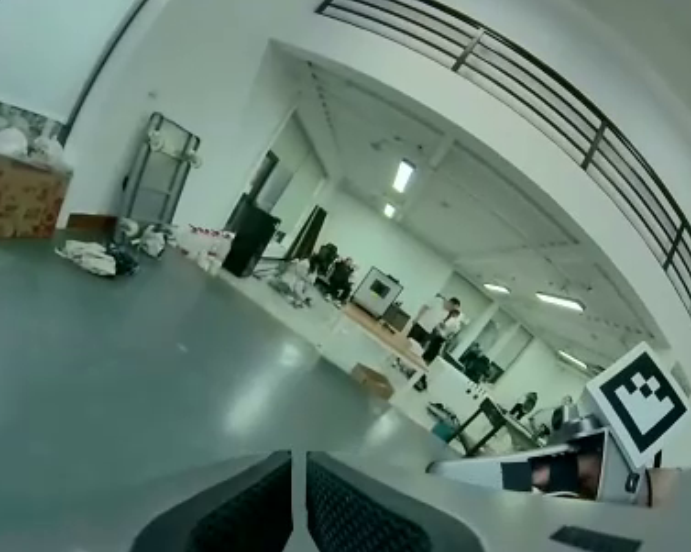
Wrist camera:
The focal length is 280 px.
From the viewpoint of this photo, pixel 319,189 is 6.86 metres away.
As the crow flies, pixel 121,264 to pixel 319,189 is 5.82 metres.
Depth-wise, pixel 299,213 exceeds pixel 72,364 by 6.07 metres.
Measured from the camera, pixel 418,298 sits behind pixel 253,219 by 2.92 metres.
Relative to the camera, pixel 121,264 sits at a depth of 1.47 metres.
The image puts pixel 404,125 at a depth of 3.27 metres.
